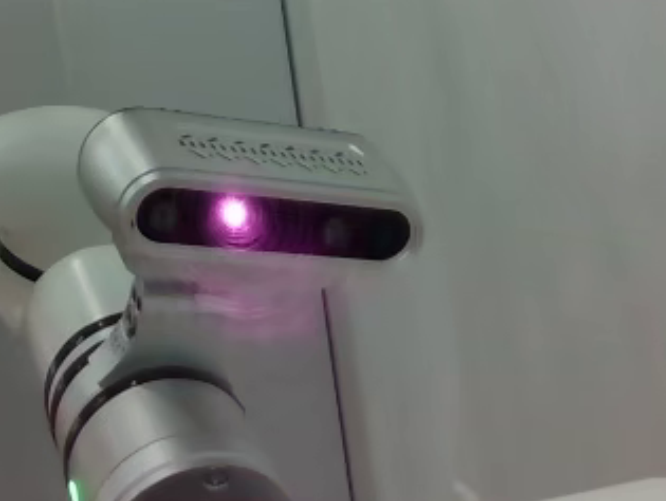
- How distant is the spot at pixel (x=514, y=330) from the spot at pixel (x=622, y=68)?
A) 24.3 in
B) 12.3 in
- B) 12.3 in
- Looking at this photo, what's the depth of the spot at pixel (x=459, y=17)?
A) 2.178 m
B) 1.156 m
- B) 1.156 m
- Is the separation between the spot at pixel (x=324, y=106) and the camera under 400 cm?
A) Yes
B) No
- A) Yes
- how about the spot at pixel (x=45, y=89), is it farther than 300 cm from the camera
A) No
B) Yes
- A) No
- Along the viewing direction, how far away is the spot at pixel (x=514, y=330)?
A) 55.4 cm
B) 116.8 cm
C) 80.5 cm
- B) 116.8 cm
